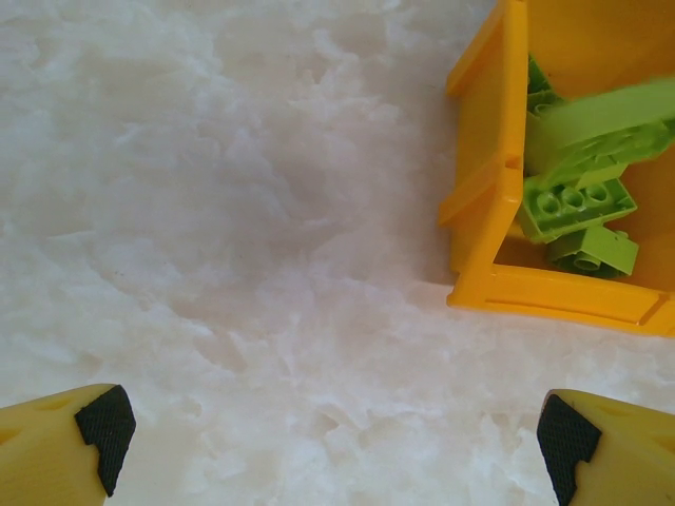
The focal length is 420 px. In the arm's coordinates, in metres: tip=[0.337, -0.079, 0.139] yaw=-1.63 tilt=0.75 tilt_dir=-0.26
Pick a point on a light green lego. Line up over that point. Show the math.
Light green lego: pixel (596, 252)
Spot straight below the gripper: (287, 388)
Error right in the picture ≈ 0.160 m
Error up in the picture ≈ 0.072 m
Picture right, in the arm's axes = (cos(yaw), sin(yaw)) = (cos(-1.63), sin(-1.63)) = (-0.059, -0.998)
Picture up, in the arm's axes = (-sin(yaw), cos(yaw)) = (0.998, -0.059)
Move = error right × picture right + error up × picture up = 0.160 × (-0.059, -0.998) + 0.072 × (0.998, -0.059) = (0.062, -0.164) m
Goal = tip + move = (0.337, -0.079) + (0.062, -0.164) = (0.399, -0.243) m
Distance to move = √(0.062² + (-0.164)²) = 0.175 m
Already lined up (within 0.02 m)? 0.175 ≥ 0.02, so no
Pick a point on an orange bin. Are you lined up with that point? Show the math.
Orange bin: pixel (596, 46)
Spot straight below the gripper: (287, 388)
Error right in the picture ≈ 0.175 m
Error up in the picture ≈ 0.199 m
Picture right, in the arm's axes = (cos(yaw), sin(yaw)) = (cos(-1.63), sin(-1.63)) = (-0.059, -0.998)
Picture up, in the arm's axes = (-sin(yaw), cos(yaw)) = (0.998, -0.059)
Move = error right × picture right + error up × picture up = 0.175 × (-0.059, -0.998) + 0.199 × (0.998, -0.059) = (0.188, -0.186) m
Goal = tip + move = (0.337, -0.079) + (0.188, -0.186) = (0.525, -0.265) m
Distance to move = √(0.188² + (-0.186)²) = 0.264 m
Lined up (within 0.02 m)? 0.264 ≥ 0.02, so no
